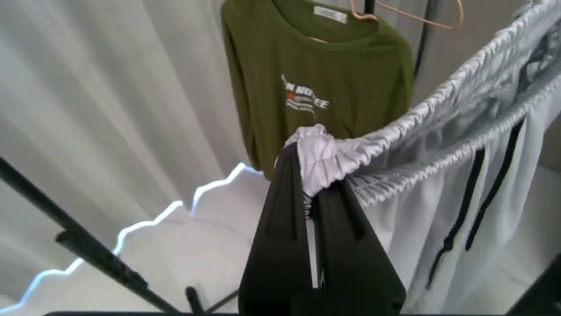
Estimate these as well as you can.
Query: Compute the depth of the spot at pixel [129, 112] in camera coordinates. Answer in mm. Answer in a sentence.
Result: It's roughly 1083 millimetres from the lens.
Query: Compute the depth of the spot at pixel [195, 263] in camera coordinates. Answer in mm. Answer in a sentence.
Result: It's roughly 1230 millimetres from the lens.
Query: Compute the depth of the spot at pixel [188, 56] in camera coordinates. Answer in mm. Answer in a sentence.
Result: It's roughly 1085 millimetres from the lens.
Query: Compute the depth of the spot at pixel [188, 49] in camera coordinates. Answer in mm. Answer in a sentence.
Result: It's roughly 1070 millimetres from the lens.
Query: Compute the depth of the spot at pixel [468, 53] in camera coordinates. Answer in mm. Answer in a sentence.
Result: It's roughly 1361 millimetres from the lens.
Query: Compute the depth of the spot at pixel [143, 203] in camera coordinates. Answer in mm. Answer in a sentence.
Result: It's roughly 1349 millimetres from the lens.
